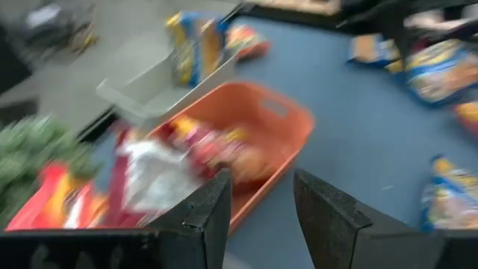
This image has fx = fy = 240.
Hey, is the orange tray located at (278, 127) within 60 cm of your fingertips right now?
yes
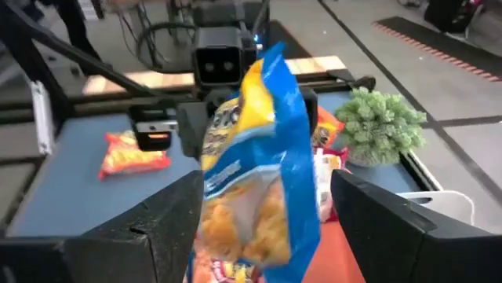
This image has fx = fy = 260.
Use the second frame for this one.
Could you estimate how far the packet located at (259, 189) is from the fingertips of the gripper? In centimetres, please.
0.7 cm
